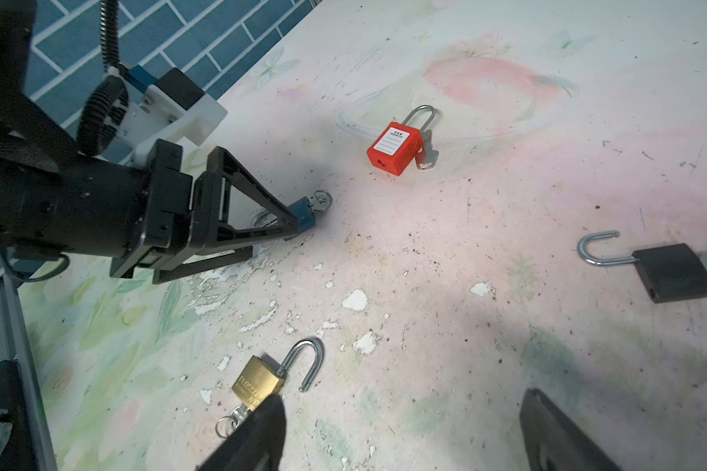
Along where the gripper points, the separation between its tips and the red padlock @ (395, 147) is 0.242 m.
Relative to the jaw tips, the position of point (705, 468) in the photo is lower.
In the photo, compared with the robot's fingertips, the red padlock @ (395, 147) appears higher.
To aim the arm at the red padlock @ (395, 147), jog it 0.001 m to the right and 0.026 m up.
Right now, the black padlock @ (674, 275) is 0.188 m from the gripper tips.
